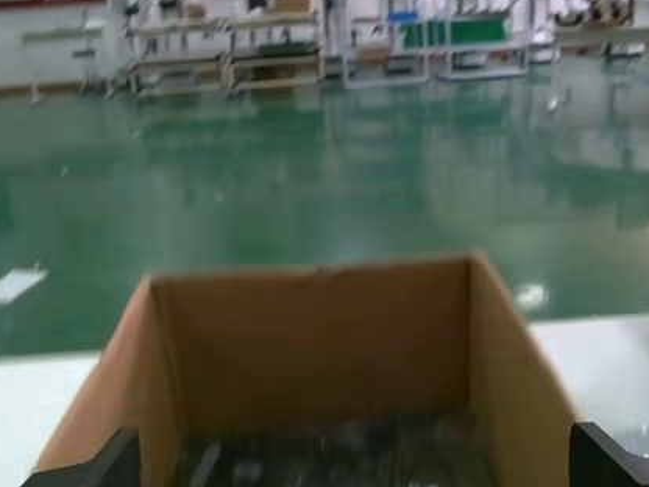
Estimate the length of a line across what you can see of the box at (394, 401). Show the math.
Real size ≈ 25.3 cm
Edge pixels: (84, 384), (573, 411)
Apparent size = √((573 − 84)² + (411 − 384)²) = 490 px
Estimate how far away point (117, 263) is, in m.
2.904
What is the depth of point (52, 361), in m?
0.605
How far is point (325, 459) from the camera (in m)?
0.444
